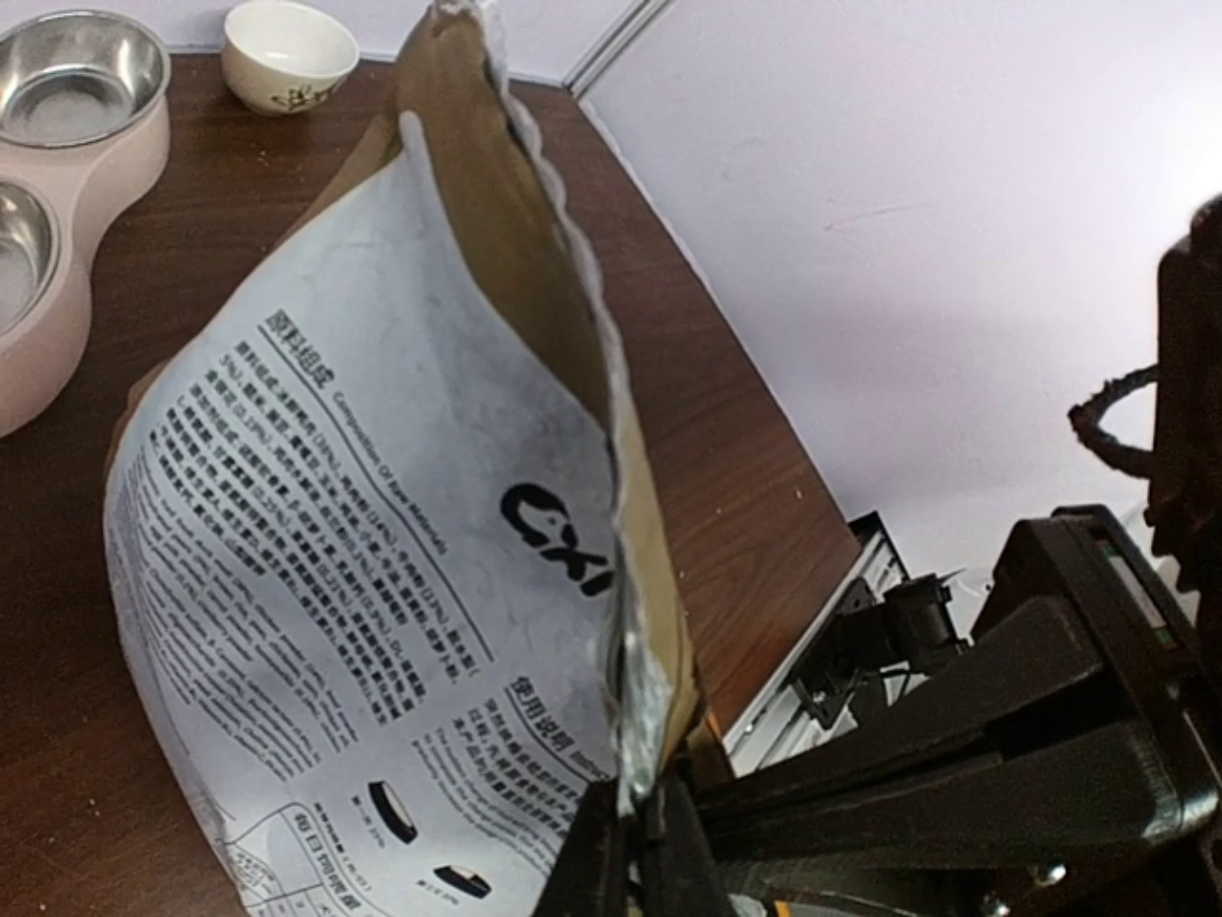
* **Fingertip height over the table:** 10.1 inches
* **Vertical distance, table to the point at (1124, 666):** 12.7 inches
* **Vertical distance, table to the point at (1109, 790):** 12.6 inches
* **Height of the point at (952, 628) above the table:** 5.4 inches
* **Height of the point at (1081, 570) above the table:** 12.6 inches
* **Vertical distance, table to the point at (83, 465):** 0.0 inches
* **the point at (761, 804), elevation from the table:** 10.5 inches
